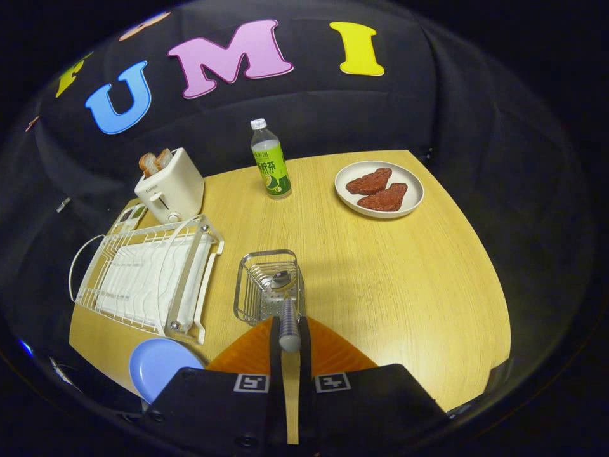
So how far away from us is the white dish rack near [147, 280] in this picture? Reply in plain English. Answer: Depth: 352 millimeters.
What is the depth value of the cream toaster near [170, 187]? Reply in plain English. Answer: That's 395 millimeters.
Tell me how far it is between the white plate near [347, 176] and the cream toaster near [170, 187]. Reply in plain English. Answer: Looks like 416 millimeters.
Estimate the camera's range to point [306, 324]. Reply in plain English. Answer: Roughly 124 millimeters from the viewpoint.
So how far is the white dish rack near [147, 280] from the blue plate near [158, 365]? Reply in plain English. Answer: Just about 222 millimeters.
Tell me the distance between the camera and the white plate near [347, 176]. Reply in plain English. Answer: I'd estimate 479 millimeters.
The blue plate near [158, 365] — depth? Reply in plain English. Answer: The depth is 213 millimeters.
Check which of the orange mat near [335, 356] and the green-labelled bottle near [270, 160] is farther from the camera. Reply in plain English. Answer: the green-labelled bottle
